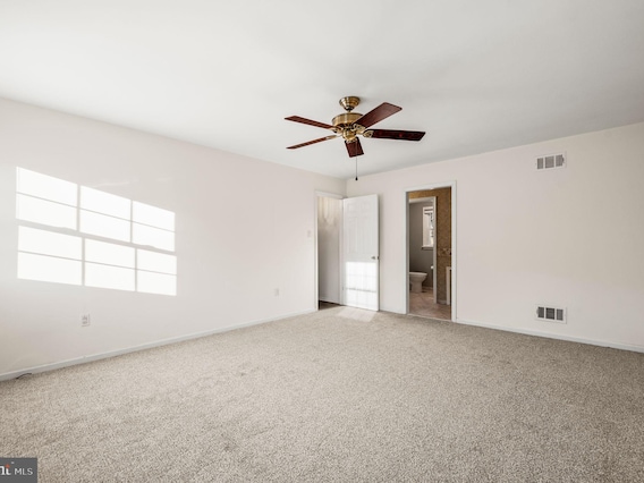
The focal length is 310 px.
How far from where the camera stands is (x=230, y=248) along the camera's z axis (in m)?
4.42

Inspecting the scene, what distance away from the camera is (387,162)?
16.2ft

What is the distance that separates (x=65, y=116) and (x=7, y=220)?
1.12 meters

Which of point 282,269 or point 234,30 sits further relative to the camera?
point 282,269

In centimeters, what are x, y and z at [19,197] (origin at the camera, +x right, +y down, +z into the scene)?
(-273, -40, 284)

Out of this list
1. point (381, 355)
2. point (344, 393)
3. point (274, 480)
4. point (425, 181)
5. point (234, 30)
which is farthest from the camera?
point (425, 181)

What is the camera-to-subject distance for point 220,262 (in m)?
4.31

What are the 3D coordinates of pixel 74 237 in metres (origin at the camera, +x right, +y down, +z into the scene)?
(-2.45, -0.04, 3.11)

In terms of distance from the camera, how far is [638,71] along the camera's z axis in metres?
2.37

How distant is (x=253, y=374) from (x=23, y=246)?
7.85ft

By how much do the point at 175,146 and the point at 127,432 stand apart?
309 cm

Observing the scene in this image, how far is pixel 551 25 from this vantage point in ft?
6.08

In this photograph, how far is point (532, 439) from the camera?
1883 millimetres

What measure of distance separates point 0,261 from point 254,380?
245 centimetres

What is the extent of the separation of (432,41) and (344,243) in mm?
4343

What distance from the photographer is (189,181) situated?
13.2ft

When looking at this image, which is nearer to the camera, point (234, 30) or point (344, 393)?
point (234, 30)

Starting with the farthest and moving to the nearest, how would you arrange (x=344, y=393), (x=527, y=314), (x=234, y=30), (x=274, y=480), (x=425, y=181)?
(x=425, y=181) → (x=527, y=314) → (x=344, y=393) → (x=234, y=30) → (x=274, y=480)

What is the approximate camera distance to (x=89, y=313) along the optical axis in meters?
3.21

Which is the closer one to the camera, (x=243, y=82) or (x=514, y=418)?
(x=514, y=418)

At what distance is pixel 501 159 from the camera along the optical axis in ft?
14.2

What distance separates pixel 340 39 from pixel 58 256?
319 centimetres

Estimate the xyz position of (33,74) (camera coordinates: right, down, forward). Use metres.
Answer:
(-2.21, -1.28, 2.41)
